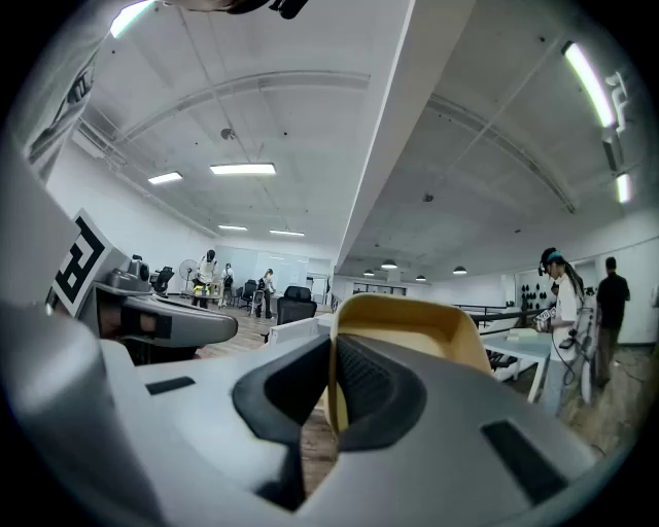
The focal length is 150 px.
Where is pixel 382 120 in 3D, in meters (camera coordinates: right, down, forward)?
(0.283, -0.786, 0.696)

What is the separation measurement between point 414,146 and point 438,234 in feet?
10.013

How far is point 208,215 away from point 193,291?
13.243ft

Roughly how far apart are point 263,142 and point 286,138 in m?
0.484

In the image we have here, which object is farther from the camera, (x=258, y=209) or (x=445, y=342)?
(x=258, y=209)

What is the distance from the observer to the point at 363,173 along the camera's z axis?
1184 mm

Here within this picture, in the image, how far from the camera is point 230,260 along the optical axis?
16.877ft

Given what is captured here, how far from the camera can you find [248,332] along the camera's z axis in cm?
286.5

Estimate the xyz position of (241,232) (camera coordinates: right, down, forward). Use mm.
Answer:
(-3622, -1012, 5567)

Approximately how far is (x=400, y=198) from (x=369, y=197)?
2.131m

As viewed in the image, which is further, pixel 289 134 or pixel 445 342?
pixel 289 134

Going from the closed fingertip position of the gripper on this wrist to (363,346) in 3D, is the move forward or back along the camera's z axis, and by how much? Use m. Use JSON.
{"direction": "back", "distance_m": 0.021}

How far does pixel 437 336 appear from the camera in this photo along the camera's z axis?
146 mm

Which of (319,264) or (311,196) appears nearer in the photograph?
(311,196)

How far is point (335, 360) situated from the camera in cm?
10.2

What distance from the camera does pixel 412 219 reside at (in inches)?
149.30

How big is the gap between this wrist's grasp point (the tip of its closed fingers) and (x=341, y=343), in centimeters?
1.6

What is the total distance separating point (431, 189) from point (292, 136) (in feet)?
9.275

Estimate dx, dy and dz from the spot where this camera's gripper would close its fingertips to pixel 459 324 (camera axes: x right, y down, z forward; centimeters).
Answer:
(15.1, 2.3, 3.2)

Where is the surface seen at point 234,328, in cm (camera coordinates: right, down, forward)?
(-10.1, 7.3, 13.5)

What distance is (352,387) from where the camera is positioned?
8.2 cm

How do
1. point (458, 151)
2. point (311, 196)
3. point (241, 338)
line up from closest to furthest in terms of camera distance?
1. point (458, 151)
2. point (241, 338)
3. point (311, 196)

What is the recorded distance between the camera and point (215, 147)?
7.495 feet

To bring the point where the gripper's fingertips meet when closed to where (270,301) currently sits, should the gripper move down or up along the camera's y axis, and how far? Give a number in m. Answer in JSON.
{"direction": "down", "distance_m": 1.281}

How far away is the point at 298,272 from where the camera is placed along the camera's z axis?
5.263m

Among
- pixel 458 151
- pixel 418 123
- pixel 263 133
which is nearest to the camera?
pixel 418 123

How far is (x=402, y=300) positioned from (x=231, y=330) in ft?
0.559
